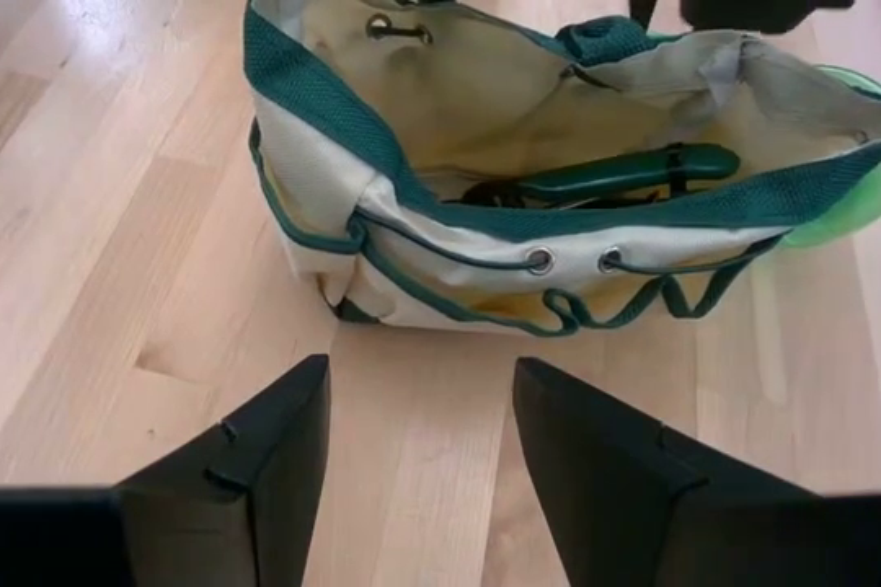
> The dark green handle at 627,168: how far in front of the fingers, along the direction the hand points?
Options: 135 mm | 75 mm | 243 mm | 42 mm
135 mm
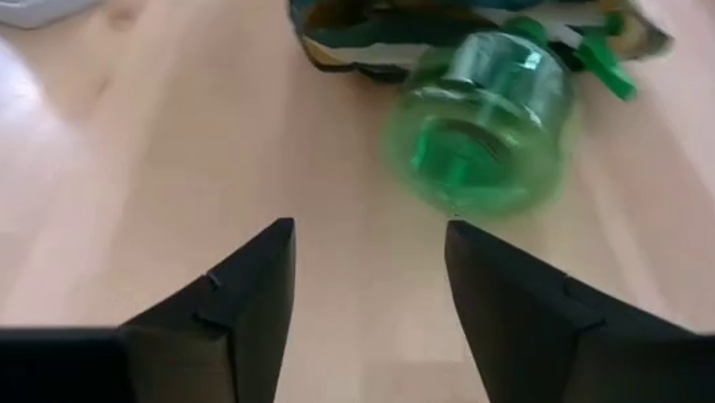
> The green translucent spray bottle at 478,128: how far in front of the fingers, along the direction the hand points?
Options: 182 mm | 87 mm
87 mm
